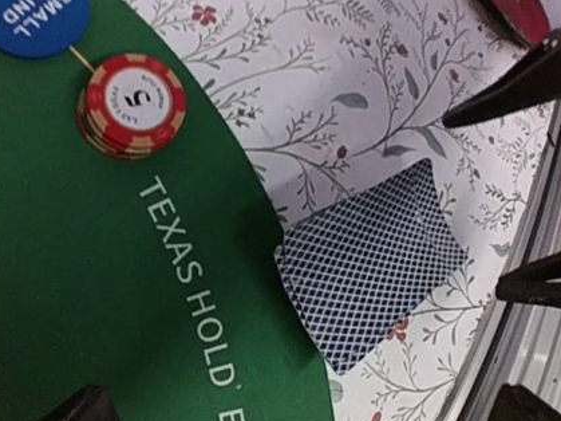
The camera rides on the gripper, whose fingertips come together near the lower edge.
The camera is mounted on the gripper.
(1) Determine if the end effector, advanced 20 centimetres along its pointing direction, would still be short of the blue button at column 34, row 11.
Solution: Nope.
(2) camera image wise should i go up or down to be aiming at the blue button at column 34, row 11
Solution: Up.
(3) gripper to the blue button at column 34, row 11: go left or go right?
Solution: Left.
